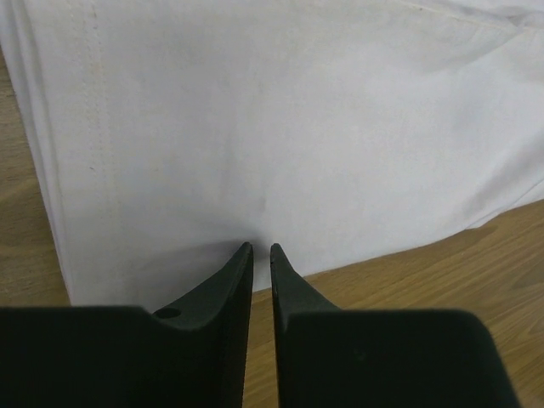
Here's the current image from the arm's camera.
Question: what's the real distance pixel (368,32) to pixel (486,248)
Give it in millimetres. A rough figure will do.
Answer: 183 mm

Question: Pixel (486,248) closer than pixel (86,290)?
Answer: no

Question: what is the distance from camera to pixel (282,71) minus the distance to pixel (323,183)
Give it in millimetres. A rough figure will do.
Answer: -23 mm

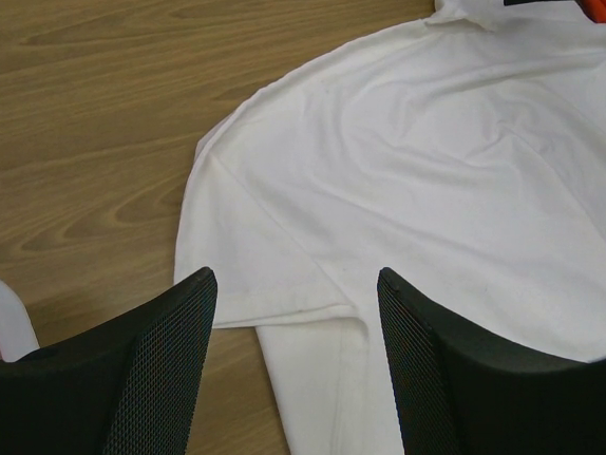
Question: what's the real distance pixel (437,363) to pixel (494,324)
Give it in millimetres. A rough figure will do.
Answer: 302 mm

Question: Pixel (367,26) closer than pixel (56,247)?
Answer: no

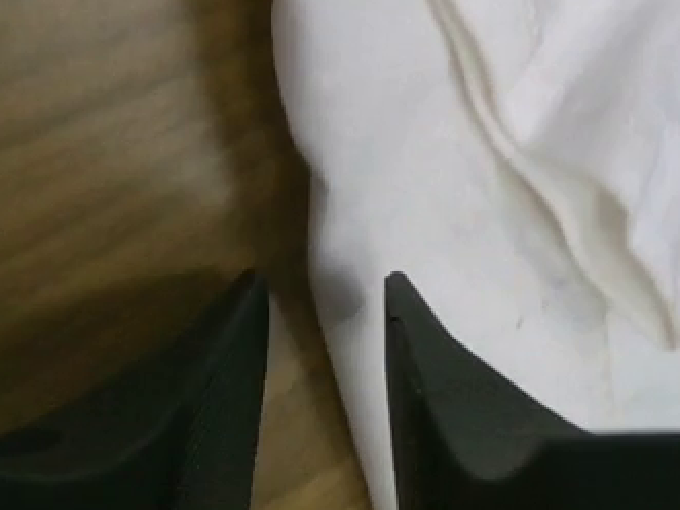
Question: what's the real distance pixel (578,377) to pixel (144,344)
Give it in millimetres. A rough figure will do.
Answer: 122 mm

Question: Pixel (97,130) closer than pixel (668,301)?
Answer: yes

